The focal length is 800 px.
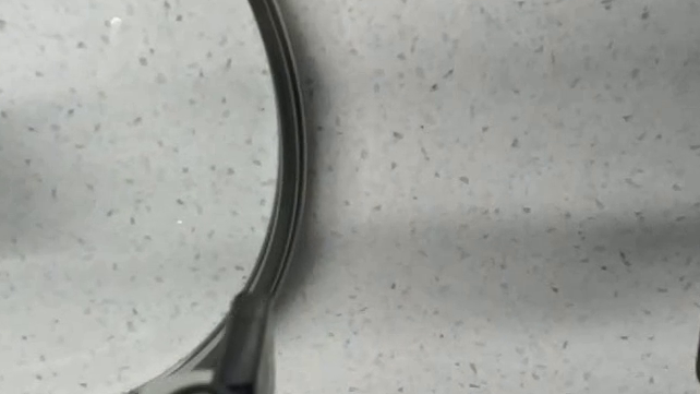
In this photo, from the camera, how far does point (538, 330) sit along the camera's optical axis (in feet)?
0.97

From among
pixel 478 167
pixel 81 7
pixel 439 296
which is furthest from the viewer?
pixel 439 296

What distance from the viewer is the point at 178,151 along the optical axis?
26.9cm

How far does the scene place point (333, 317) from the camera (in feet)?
0.98

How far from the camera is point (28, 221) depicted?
0.929 ft

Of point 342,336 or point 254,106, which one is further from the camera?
point 342,336

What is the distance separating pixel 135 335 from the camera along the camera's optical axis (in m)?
0.30

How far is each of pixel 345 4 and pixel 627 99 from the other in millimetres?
95

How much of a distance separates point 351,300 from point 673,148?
0.402 feet

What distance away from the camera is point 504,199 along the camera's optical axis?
10.78 inches

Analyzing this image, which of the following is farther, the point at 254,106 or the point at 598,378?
the point at 598,378

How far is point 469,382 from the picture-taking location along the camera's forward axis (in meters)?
0.31

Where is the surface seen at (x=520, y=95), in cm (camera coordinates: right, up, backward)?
(5.5, 3.2, -25.8)

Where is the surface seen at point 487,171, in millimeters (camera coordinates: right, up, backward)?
(46, 8, -269)

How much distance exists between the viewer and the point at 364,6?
247 mm

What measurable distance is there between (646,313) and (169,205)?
6.98 inches

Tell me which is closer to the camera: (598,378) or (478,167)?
(478,167)

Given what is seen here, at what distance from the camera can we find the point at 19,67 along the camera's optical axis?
258mm

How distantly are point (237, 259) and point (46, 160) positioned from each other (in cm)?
7.4

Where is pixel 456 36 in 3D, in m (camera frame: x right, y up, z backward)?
(0.033, 0.050, -0.250)

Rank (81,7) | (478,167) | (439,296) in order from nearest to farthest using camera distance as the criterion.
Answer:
1. (81,7)
2. (478,167)
3. (439,296)

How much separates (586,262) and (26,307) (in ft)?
0.68

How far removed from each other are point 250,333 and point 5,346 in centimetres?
21.1
